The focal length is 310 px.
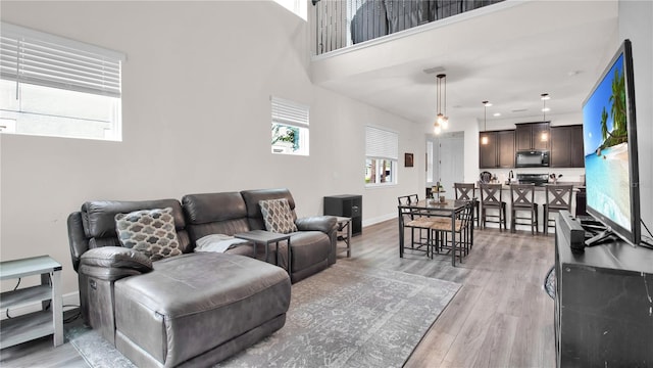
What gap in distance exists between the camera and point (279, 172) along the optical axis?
15.6 ft

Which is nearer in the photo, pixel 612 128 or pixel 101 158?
pixel 612 128

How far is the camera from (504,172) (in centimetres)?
856

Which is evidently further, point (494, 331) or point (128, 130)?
point (128, 130)

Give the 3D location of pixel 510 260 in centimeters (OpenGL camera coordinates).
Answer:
(241, -99, -409)

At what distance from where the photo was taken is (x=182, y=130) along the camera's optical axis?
11.6 ft

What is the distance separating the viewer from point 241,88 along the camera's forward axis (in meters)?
4.17

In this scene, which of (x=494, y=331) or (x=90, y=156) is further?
(x=90, y=156)

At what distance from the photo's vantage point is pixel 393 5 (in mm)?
4836

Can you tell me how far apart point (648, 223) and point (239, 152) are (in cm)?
401

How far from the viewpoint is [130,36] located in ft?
10.2

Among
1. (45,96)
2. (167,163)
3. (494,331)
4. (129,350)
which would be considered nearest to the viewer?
(129,350)

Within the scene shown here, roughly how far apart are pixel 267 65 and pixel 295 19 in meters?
1.08

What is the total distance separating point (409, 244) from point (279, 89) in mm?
3145

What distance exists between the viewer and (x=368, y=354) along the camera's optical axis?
78.0 inches

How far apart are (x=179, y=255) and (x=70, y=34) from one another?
7.05 feet

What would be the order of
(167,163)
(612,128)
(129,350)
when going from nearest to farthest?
(612,128)
(129,350)
(167,163)

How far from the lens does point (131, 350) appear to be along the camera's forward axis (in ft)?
6.13

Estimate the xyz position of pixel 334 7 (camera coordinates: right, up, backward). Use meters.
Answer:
(0.14, 3.19, -5.67)

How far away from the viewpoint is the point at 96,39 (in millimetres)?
2887

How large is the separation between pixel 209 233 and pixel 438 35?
3629 mm

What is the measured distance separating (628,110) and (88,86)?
380 cm

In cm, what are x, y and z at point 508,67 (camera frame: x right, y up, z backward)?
(260, 165, -447)
